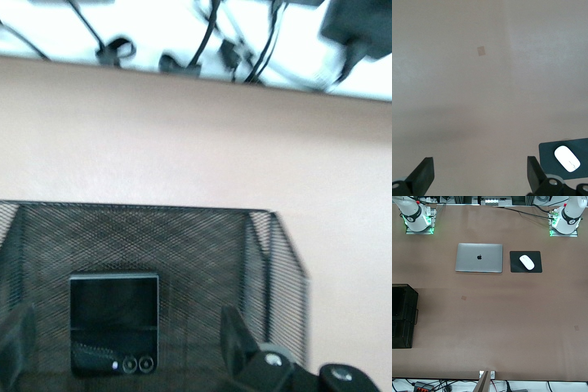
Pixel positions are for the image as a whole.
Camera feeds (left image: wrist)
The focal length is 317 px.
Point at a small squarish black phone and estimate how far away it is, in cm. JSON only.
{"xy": [113, 323], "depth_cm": 27.3}
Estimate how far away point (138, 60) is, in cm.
34.0
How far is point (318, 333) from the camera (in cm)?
36.0
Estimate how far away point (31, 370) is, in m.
0.32
